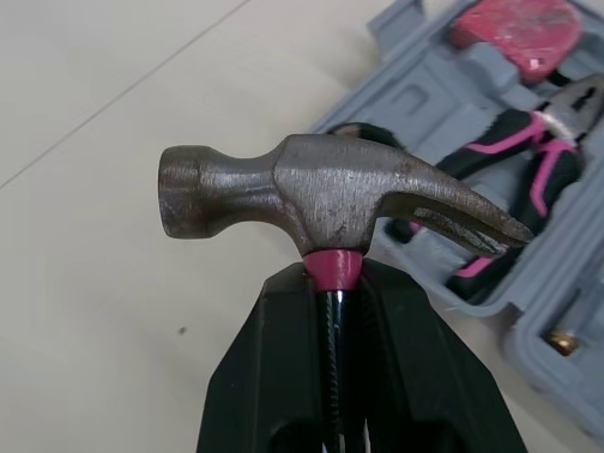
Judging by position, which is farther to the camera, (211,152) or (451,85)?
(451,85)

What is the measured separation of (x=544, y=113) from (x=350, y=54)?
110mm

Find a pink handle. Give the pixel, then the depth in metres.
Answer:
[333,270], 0.091 metres

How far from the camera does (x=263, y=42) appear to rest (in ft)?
0.914

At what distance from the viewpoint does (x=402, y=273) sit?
0.292ft

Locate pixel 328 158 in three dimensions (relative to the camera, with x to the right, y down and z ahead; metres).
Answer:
(0.005, -0.014, 0.097)

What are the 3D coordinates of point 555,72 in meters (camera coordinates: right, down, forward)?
(0.139, -0.085, 0.260)

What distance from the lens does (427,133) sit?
0.787ft

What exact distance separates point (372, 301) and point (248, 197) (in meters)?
0.034

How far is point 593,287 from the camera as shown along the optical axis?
0.678 ft

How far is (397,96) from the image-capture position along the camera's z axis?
24.5cm

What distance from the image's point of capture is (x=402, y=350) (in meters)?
0.065

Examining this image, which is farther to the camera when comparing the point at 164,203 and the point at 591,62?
the point at 591,62

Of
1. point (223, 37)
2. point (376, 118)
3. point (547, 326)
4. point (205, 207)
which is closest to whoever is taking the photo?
point (205, 207)

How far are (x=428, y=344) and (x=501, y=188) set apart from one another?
18.5cm

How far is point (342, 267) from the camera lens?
0.298ft

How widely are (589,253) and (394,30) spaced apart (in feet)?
0.493

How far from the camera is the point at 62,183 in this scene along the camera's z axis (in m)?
0.236
